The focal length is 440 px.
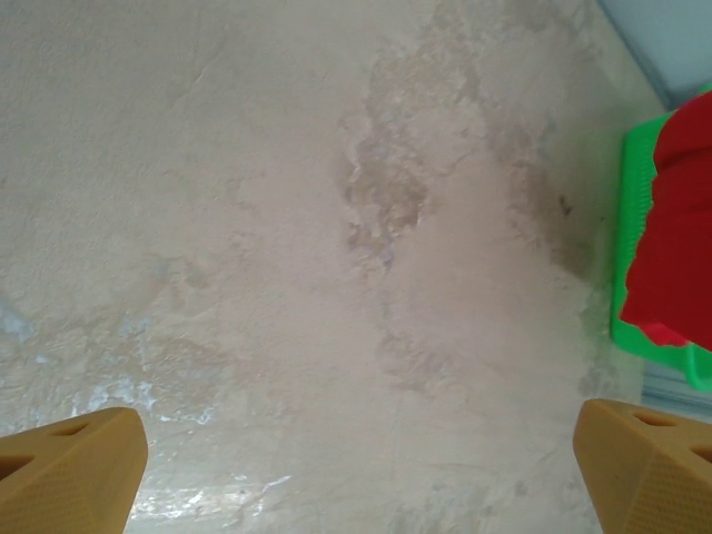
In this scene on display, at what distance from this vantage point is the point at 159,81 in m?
0.220

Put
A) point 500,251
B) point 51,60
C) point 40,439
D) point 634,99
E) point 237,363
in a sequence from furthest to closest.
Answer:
point 634,99, point 500,251, point 237,363, point 51,60, point 40,439

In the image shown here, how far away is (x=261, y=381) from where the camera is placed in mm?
259

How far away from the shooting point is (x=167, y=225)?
22.3 centimetres

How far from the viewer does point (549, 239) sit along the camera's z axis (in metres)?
0.469

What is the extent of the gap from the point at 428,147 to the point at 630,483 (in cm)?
30.1

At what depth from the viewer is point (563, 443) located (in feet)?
1.639

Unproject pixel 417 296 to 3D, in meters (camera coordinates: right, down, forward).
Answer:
(0.052, 0.025, 0.341)

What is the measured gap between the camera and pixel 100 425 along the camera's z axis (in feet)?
0.266

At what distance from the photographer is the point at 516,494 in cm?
43.9

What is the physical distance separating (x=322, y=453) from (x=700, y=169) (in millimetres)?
338

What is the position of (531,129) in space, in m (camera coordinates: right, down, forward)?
(0.184, -0.138, 0.442)

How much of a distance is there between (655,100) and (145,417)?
807 millimetres

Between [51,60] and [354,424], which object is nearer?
[51,60]

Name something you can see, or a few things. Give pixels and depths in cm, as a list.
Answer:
- t-shirt [673,234]: 33.3 cm

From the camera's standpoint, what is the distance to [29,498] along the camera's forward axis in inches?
2.50

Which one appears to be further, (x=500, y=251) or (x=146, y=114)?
(x=500, y=251)

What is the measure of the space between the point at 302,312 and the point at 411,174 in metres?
0.139
